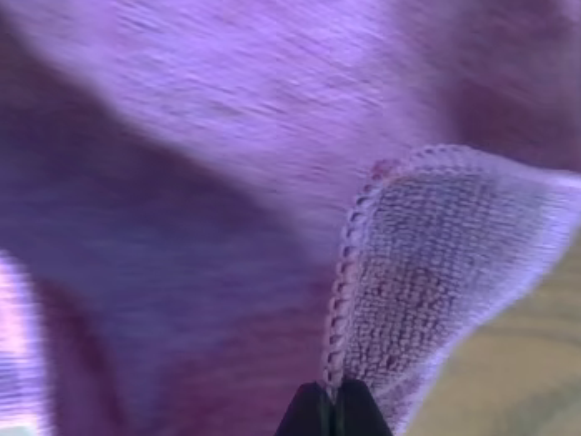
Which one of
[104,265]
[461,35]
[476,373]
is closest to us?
[461,35]

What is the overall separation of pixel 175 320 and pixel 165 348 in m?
0.010

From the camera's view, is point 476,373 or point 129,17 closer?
point 129,17

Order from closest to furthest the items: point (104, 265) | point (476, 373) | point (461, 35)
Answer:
point (461, 35) → point (104, 265) → point (476, 373)

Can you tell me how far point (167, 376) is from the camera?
7.31 inches

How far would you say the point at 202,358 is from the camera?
0.186 metres

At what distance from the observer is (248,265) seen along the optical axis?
186 millimetres

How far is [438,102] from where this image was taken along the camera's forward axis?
169 millimetres

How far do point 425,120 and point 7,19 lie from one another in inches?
5.14

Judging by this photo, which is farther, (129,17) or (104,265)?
(104,265)

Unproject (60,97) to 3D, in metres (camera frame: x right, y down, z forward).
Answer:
(-0.071, -0.037, 0.171)

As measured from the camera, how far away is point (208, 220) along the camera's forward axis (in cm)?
18.3

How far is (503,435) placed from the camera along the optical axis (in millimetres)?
214

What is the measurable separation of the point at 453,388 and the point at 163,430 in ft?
0.360

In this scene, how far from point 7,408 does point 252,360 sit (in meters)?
0.092

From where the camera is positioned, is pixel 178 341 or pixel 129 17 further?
pixel 178 341

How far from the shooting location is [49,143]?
176 millimetres

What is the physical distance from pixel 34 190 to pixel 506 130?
153mm

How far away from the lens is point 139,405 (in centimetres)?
18.4

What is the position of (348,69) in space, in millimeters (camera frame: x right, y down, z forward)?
(18, -46, 166)

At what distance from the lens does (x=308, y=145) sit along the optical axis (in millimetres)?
174

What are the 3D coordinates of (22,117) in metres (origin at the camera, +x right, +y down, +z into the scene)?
(-0.083, -0.031, 0.173)

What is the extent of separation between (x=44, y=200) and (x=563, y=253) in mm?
179
